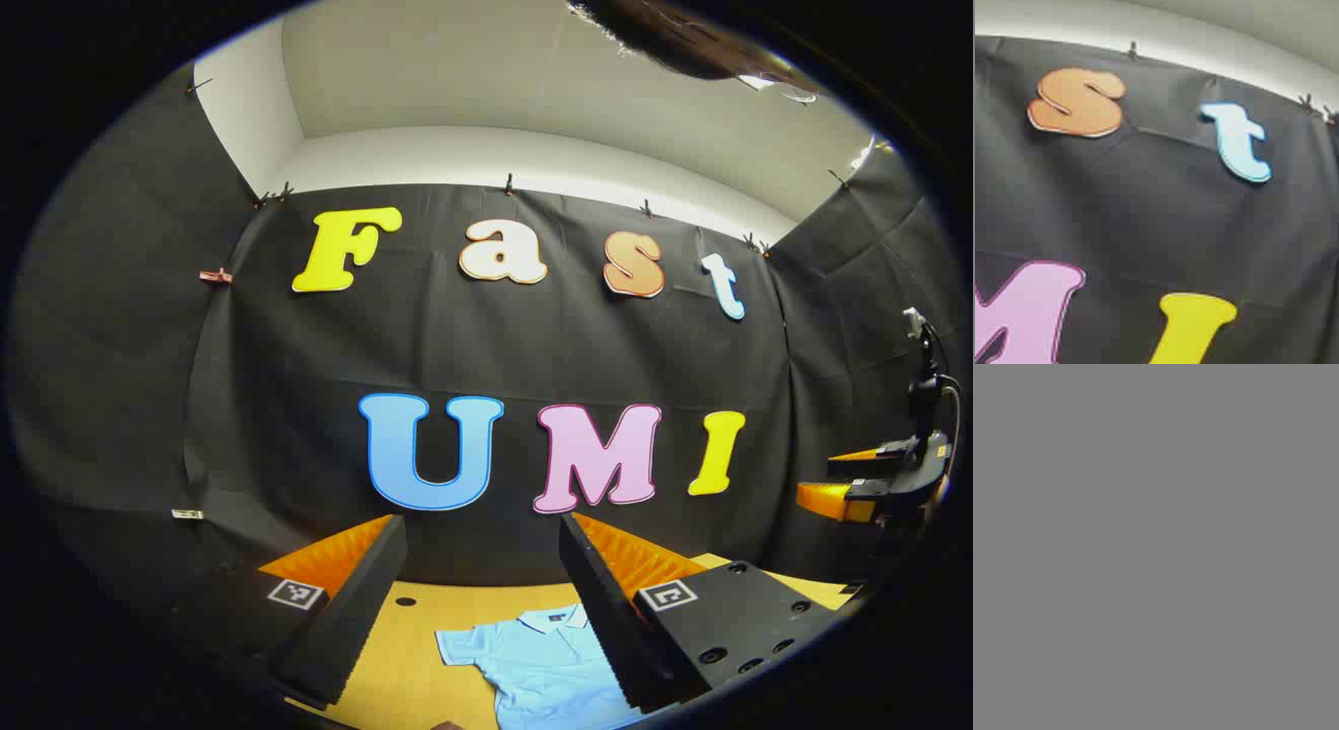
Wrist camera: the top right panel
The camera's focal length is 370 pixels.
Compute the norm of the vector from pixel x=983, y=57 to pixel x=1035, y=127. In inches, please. 9.7 in
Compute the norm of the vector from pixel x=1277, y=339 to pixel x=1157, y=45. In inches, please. 36.3 in
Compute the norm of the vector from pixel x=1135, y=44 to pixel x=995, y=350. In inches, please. 36.4 in
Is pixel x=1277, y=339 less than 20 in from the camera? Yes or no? no
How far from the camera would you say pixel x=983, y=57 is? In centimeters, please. 72.8 cm
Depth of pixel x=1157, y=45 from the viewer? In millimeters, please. 967 mm
